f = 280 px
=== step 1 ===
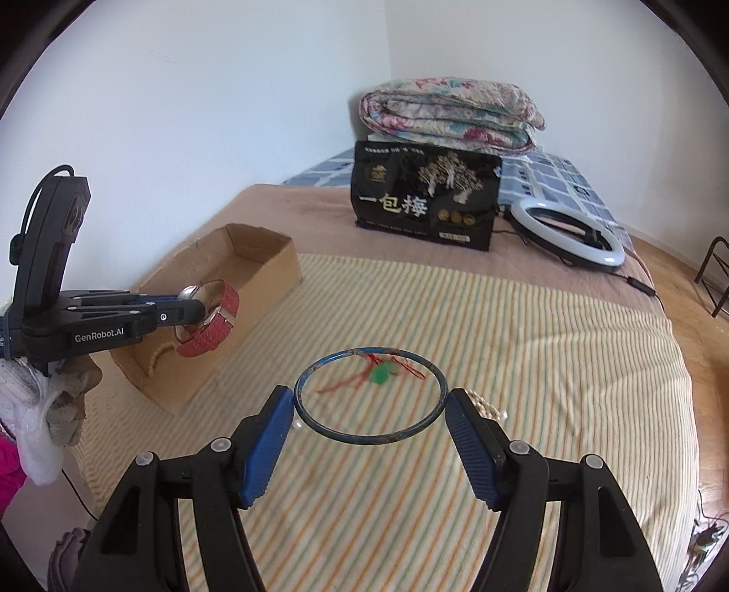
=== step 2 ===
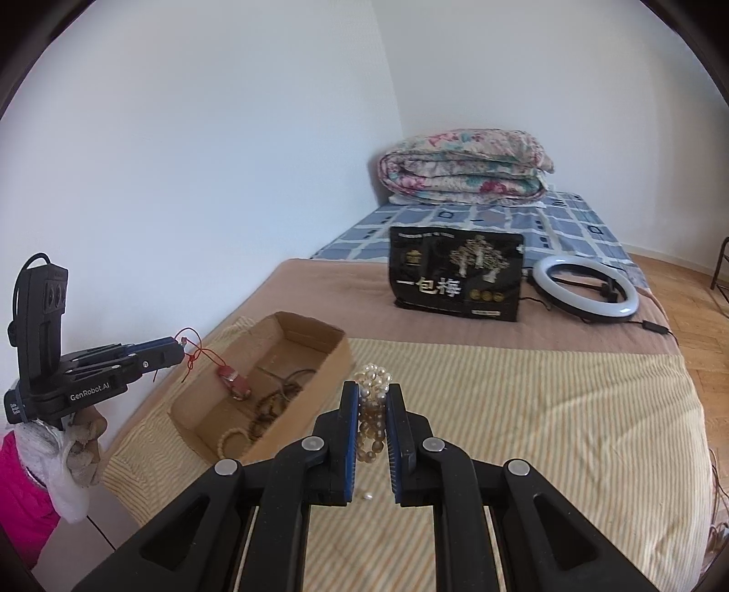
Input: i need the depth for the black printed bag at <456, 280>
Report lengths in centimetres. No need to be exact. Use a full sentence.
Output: The photo places the black printed bag at <456, 280> at a depth of 46 cm.
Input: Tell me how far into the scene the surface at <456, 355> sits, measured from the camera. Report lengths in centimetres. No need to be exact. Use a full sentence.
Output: As far as I can tell, the surface at <456, 355> is 40 cm from the camera.
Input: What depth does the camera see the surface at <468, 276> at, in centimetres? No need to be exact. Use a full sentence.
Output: From the viewpoint of this photo, the surface at <468, 276> is 44 cm away.
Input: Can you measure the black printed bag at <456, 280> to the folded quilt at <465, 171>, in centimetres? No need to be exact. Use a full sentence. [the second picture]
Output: Going straight from the black printed bag at <456, 280> to the folded quilt at <465, 171> covers 80 cm.
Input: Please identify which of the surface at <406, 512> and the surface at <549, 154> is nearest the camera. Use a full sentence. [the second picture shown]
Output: Of the surface at <549, 154> and the surface at <406, 512>, the one nearer the lens is the surface at <406, 512>.
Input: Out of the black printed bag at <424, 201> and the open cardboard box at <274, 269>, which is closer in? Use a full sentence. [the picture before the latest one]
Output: Comparing the black printed bag at <424, 201> with the open cardboard box at <274, 269>, the nearer to the camera is the open cardboard box.
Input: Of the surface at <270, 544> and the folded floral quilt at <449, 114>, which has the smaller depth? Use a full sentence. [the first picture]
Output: Of the surface at <270, 544> and the folded floral quilt at <449, 114>, the one in front from the camera's view is the surface at <270, 544>.
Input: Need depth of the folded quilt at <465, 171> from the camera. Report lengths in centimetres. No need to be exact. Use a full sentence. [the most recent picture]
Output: The photo places the folded quilt at <465, 171> at a depth of 99 cm.
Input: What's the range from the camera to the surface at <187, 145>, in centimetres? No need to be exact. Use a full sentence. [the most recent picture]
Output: The camera sees the surface at <187, 145> at a depth of 45 cm.
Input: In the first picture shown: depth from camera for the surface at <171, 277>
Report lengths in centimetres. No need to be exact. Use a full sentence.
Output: The surface at <171, 277> sits 35 cm from the camera.
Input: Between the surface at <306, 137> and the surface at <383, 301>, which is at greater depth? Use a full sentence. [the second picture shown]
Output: Looking at the surface at <306, 137> and the surface at <383, 301>, the one further back is the surface at <306, 137>.
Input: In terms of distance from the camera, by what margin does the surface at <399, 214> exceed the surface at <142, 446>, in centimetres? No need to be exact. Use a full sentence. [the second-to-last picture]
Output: The depth of the surface at <399, 214> exceeds that of the surface at <142, 446> by 21 cm.
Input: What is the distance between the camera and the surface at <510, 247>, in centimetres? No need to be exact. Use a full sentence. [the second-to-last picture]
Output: From the lens, the surface at <510, 247> is about 41 cm away.
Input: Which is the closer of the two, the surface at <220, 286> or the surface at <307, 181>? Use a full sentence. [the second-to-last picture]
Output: Between the surface at <307, 181> and the surface at <220, 286>, the nearer to the camera turns out to be the surface at <220, 286>.
